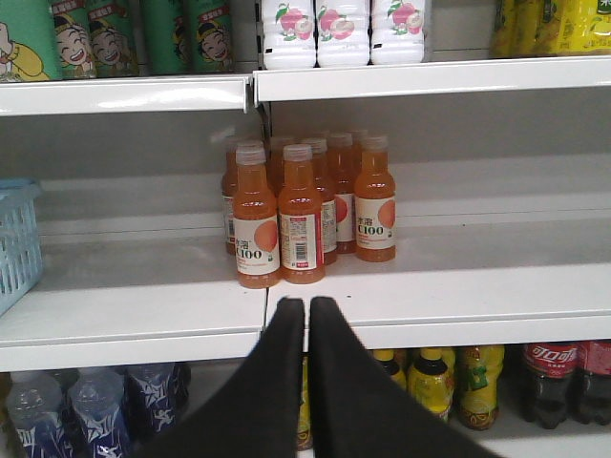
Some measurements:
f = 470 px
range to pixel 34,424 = 0.670 m
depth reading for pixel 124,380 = 0.717 m
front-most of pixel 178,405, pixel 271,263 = pixel 271,263
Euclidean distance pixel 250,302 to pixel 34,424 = 0.355 m
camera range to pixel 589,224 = 0.869 m
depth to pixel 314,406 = 0.094 m
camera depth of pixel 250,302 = 0.634 m
